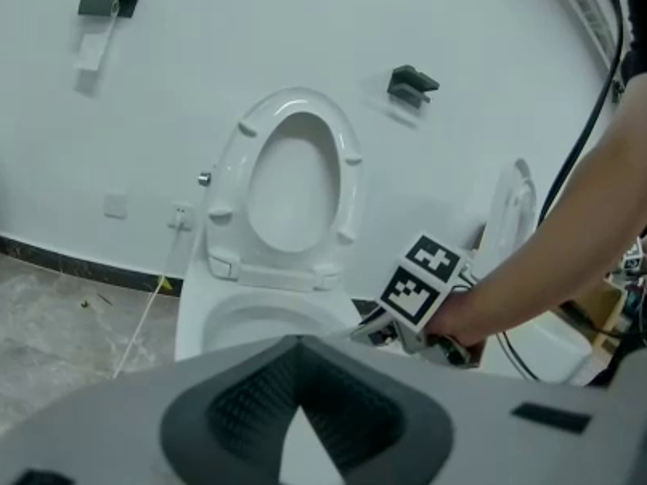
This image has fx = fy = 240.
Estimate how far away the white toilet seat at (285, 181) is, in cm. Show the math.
True span ≈ 44.9 cm
Edge pixels: (276, 287), (294, 88)
Apparent span = √((294 − 276)² + (287 − 88)²) = 200 px
Depth = focal length × true span ÷ apparent span = 240 × 44.9 ÷ 200 = 53.9 cm
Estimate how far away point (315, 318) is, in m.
0.52
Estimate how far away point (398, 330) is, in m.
0.27
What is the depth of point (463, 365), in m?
0.23
